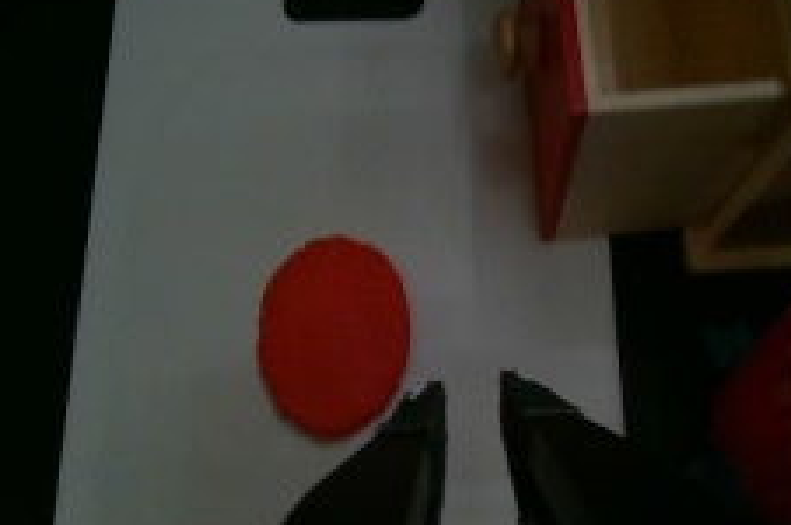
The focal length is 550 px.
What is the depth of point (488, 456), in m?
0.237
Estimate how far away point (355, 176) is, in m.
0.265
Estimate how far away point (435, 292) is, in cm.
25.3
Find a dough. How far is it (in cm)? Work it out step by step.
Location: (337, 337)
Opposite edges: (257, 337), (407, 337)
Span in the image = 407 − 257 = 150 px
Physical span ≈ 6.6 cm
Distance from the camera = focal length × physical span / span in the image = 550 × 6.6 / 150 = 24.2 cm
